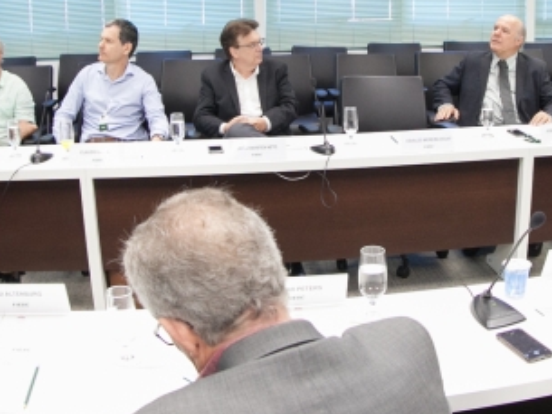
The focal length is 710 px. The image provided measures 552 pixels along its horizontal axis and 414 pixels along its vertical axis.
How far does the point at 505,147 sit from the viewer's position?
10.4 feet

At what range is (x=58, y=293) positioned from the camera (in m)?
1.84

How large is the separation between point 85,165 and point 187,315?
7.16 feet

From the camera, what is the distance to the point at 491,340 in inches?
64.7

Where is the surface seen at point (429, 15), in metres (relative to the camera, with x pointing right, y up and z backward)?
(1.68, 2.08, -7.49)

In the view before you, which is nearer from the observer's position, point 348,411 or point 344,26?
point 348,411

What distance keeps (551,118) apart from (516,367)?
2.71 meters

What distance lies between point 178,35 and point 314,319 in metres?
6.12

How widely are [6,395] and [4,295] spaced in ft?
1.32

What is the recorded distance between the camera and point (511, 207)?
3.34 meters

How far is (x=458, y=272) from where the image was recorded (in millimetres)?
3676

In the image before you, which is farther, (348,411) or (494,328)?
(494,328)

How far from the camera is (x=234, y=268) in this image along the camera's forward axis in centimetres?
105

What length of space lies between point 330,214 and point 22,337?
5.74 feet

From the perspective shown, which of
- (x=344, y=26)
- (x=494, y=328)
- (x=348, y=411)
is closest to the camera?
(x=348, y=411)

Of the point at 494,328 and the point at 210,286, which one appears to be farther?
the point at 494,328

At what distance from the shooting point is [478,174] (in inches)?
129

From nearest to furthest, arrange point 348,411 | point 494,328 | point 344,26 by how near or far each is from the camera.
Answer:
point 348,411 < point 494,328 < point 344,26

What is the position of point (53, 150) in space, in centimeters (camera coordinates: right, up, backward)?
(-103, 27, -342)

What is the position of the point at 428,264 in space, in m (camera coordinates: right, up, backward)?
(0.84, -0.31, -3.81)

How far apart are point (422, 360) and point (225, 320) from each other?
0.29 meters

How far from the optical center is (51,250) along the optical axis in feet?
10.9

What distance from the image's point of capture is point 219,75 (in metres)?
4.04
